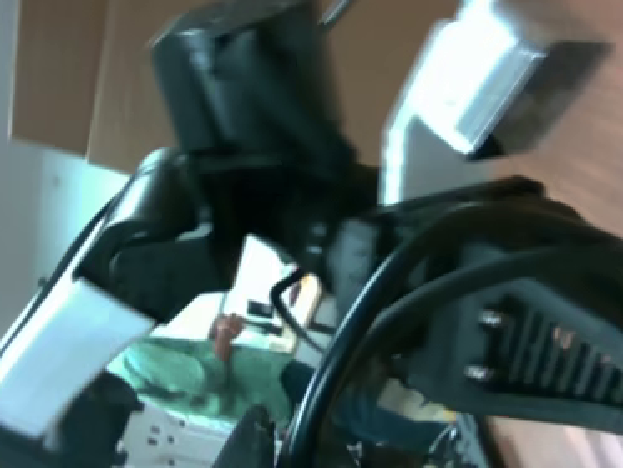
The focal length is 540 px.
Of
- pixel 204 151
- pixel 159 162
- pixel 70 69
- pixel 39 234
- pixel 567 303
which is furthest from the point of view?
pixel 39 234

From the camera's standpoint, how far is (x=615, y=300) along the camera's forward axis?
0.155 metres

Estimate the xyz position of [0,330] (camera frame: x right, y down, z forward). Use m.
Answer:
(-1.522, 0.470, 2.580)

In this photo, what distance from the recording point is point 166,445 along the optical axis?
42.1cm

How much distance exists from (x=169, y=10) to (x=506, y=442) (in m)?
0.751

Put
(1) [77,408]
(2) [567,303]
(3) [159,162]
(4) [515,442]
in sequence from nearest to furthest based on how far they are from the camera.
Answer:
(2) [567,303]
(3) [159,162]
(1) [77,408]
(4) [515,442]

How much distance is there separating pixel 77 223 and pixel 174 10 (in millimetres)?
1774

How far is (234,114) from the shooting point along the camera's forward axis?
219mm

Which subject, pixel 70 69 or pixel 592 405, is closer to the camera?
pixel 592 405

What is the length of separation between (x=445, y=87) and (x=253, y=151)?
92 mm

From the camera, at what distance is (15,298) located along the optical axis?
2.520 meters

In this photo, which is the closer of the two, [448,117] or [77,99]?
[448,117]

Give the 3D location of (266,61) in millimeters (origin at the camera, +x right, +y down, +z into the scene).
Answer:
(-17, -65, 201)

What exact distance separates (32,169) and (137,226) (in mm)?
2367

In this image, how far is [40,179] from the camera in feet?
7.603

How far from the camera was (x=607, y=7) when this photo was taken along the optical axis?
59.2 cm

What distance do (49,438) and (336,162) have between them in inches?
11.44

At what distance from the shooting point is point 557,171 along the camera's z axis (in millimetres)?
597

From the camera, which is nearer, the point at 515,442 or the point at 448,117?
the point at 448,117

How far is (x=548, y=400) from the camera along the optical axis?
166 mm

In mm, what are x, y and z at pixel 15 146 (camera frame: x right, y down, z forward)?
(-1262, -375, 2250)

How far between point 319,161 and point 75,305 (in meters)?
0.149

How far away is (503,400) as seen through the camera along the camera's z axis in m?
0.173
